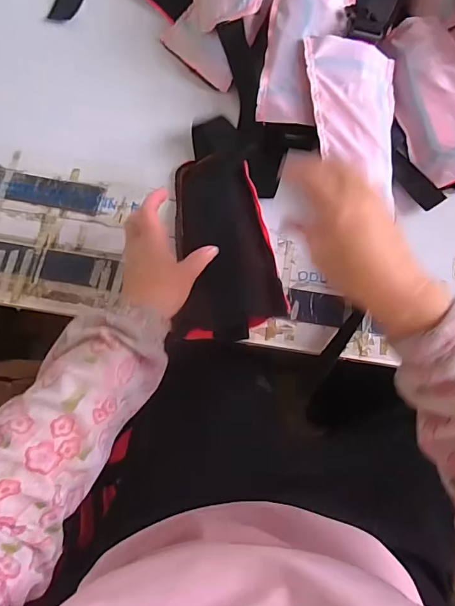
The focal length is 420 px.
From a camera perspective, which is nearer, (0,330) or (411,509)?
(411,509)

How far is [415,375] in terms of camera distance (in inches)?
11.49

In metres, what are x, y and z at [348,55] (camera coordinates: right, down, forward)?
(0.154, -0.313, 0.507)

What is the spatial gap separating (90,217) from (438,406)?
453 mm

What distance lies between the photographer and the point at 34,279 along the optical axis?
530 millimetres

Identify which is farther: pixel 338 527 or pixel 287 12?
pixel 287 12

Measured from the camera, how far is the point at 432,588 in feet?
1.472

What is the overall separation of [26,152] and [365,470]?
610 millimetres

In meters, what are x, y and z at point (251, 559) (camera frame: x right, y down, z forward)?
(0.018, 0.178, 0.295)

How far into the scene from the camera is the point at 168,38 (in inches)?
23.97

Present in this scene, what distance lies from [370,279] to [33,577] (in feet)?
1.046

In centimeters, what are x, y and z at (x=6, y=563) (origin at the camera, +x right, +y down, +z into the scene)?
(-14.4, 17.2, 29.5)

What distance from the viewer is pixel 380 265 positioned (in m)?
0.294

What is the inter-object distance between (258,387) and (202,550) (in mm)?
280

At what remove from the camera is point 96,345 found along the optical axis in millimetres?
375

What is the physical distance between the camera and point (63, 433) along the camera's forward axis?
34.5 cm

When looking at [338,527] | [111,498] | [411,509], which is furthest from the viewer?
[111,498]

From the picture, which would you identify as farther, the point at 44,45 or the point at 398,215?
the point at 44,45

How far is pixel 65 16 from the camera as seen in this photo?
0.640 m

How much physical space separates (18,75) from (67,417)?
1.690ft

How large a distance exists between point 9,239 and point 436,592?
0.642 metres

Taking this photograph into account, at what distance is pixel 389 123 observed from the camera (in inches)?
20.30

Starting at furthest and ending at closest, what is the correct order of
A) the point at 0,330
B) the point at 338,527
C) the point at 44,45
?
the point at 0,330, the point at 44,45, the point at 338,527
